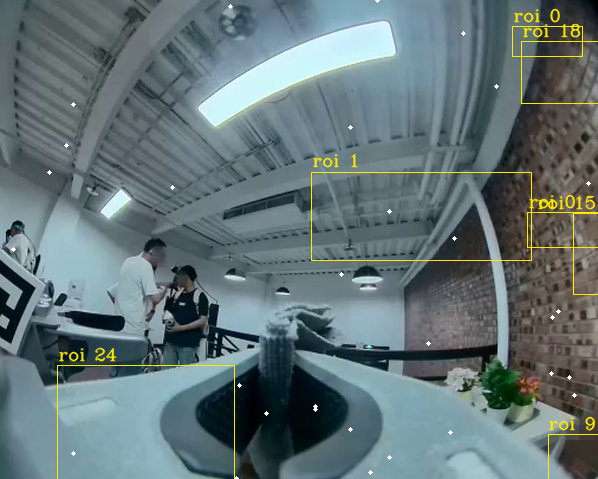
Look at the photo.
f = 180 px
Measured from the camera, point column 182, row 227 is 12.4 ft away.
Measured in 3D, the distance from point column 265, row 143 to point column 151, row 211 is 9.7 ft.
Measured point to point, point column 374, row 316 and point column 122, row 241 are 23.6 ft apart.
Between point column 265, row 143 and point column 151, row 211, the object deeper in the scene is point column 151, row 211.
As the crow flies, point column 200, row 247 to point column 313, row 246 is 10.3 ft.
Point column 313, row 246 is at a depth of 12.4 ft.
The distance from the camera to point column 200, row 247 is 14.7 ft.
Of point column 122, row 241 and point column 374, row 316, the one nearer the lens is point column 122, row 241.
